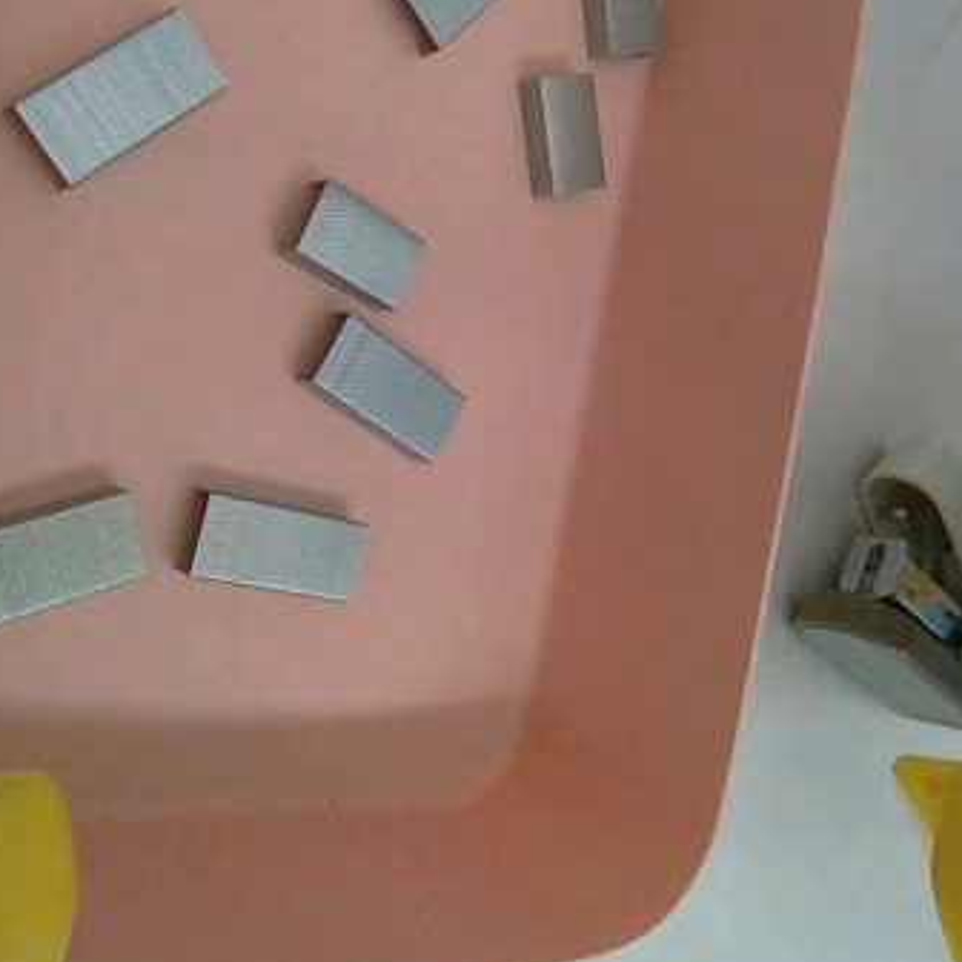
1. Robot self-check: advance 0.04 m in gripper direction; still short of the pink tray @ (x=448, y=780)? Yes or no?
yes
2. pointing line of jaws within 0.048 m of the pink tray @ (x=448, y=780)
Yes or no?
no
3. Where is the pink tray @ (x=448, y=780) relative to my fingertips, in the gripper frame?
0.009 m left; 0.072 m down; 0.080 m forward
